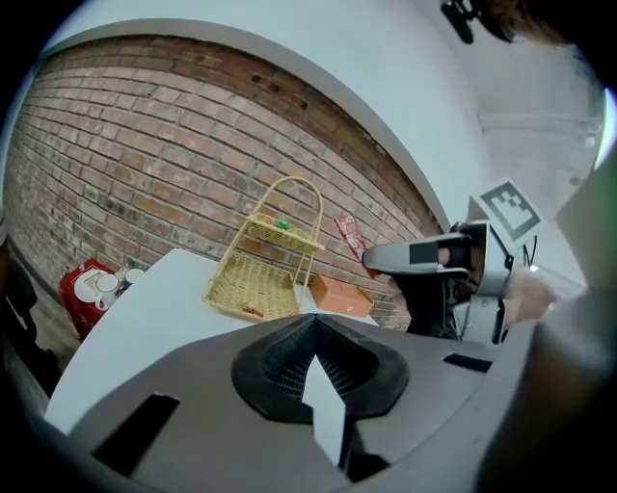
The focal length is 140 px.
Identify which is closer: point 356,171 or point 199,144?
point 199,144

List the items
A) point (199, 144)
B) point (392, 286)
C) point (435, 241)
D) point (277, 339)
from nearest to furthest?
point (277, 339), point (435, 241), point (392, 286), point (199, 144)

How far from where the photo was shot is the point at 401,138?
1.332 feet

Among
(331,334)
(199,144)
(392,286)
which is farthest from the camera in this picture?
(199,144)

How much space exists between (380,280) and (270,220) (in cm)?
72.2

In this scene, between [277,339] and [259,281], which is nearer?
[277,339]

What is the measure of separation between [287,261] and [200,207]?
35.8cm

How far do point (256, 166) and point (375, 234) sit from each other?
592mm

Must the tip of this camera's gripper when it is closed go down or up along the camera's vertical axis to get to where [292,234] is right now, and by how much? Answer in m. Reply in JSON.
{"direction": "up", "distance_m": 0.073}

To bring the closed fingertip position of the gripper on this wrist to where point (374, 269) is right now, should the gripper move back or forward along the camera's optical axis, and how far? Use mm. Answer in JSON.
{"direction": "forward", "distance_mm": 37}

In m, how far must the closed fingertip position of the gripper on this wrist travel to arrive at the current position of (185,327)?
0.268

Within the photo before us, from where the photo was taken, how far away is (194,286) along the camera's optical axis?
0.294 meters

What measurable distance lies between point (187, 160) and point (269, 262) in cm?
44.1

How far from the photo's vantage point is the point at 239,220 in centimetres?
44.4

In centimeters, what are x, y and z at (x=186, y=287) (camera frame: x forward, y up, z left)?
(27.6, -10.1, 29.9)

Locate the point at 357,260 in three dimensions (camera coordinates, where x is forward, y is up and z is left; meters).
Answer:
(0.687, -0.074, -0.220)

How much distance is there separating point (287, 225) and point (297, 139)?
1.196 feet

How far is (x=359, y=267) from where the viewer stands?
70.4cm

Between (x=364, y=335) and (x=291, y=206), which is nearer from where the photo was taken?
(x=364, y=335)

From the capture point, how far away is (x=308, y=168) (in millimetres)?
471

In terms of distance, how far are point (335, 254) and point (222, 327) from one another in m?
0.491

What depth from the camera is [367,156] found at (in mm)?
536

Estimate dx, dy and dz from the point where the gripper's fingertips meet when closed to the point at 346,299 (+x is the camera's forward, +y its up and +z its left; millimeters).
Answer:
(399, -149, -120)

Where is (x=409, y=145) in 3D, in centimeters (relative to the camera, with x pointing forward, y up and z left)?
(42.7, 38.1, -37.1)

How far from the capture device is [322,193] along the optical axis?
1.701ft

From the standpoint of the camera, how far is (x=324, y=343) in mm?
94

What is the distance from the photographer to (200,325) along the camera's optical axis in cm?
21.5
